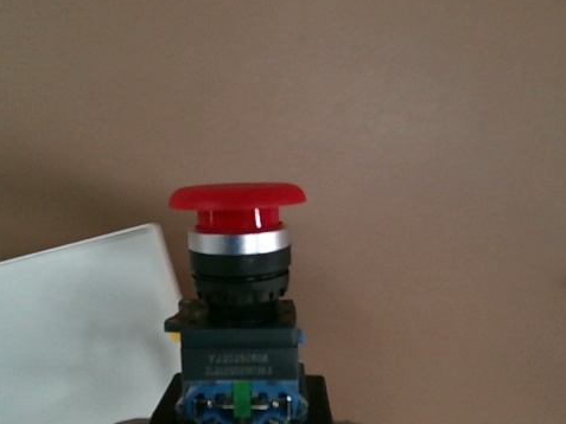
Q1. Is the spot at pixel (413, 23) nearer the camera than the button at pixel (237, 306), or is it the reverse?
A1. The button at pixel (237, 306).

Q2. What's the as-the-crow-flies distance from the button at pixel (237, 306) to the spot at pixel (57, 39)? Use inches.
A2. 15.4 inches.

Q3. Is the camera more than 6 inches away from the spot at pixel (147, 334)?
A3. Yep.

Q4. Say the depth of the spot at pixel (156, 42). Use inches.
A4. 16.5 inches.

Q5. Could you check which is nearer to the camera, the spot at pixel (57, 39) or the spot at pixel (218, 223)?
A5. The spot at pixel (218, 223).

Q6. please estimate depth for the spot at pixel (548, 90)
Use inches.
A6. 17.1 inches.

Q7. How far do you reckon the spot at pixel (156, 42) is from the spot at pixel (218, 223)? Use inches.
A7. 13.7 inches.

Q8. Depth reading at the spot at pixel (56, 37)? Use inches.
A8. 16.4 inches.

